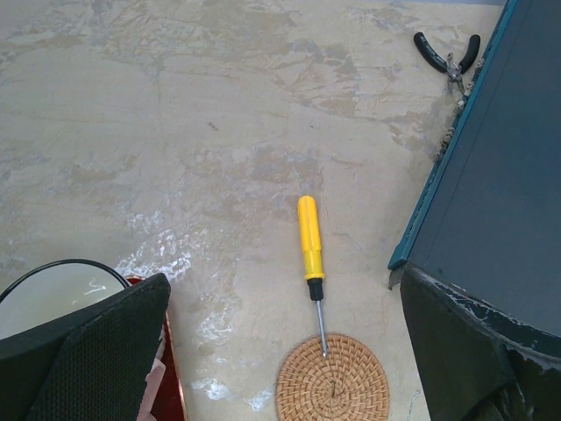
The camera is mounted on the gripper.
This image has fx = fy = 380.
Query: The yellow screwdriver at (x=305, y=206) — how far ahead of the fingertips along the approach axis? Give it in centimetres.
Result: 16.7 cm.
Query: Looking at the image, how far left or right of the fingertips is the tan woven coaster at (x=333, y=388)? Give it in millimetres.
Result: Right by 30 mm.
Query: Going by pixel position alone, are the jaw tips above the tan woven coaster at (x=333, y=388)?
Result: Yes.
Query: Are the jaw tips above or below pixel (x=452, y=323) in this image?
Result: Above.
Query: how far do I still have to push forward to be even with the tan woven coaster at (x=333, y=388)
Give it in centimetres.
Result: 2.4 cm.
